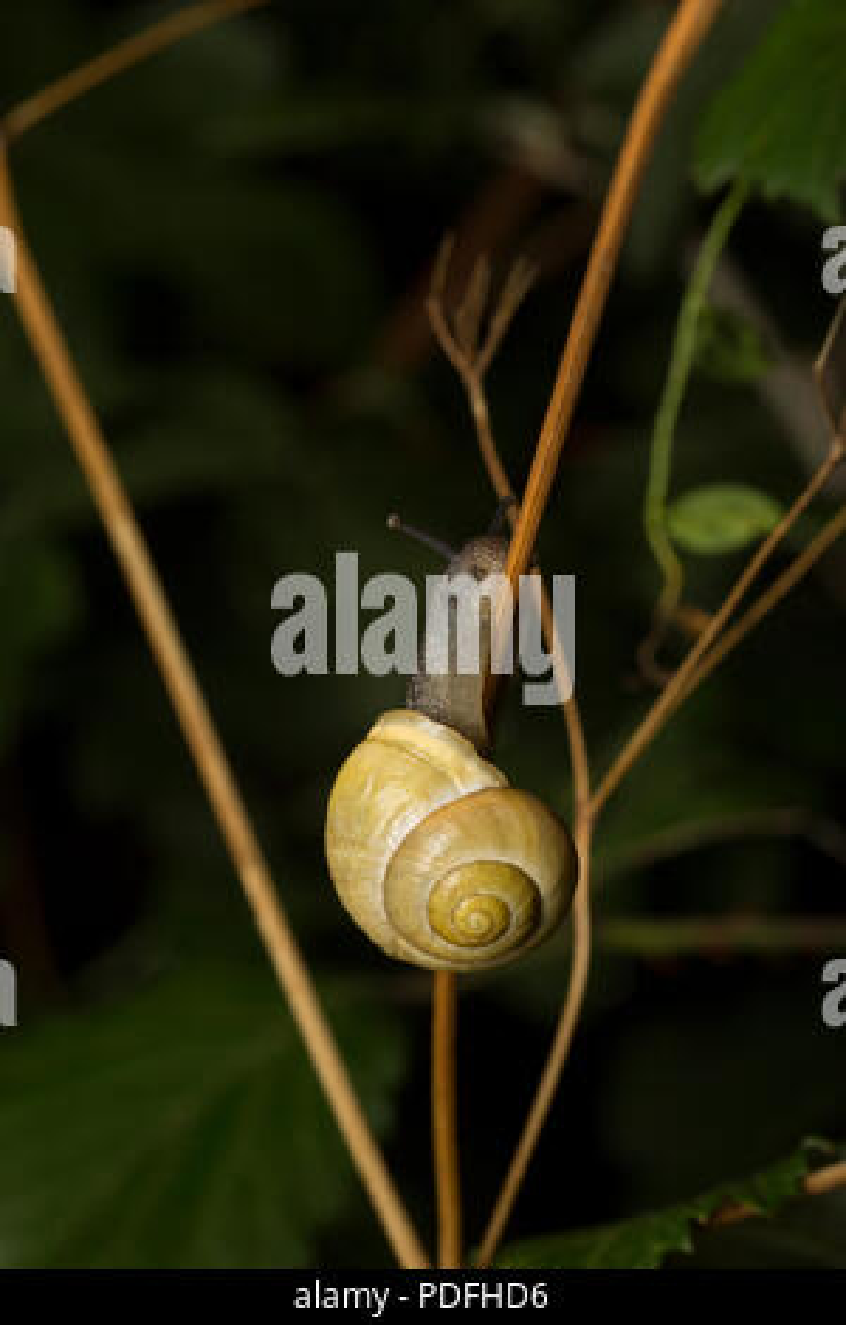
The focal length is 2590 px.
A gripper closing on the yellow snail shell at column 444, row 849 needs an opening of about 1.9cm.
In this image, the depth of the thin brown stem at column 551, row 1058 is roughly 20.1cm.
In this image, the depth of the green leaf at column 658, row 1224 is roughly 21.6cm.
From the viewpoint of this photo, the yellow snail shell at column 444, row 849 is 19.0cm away.
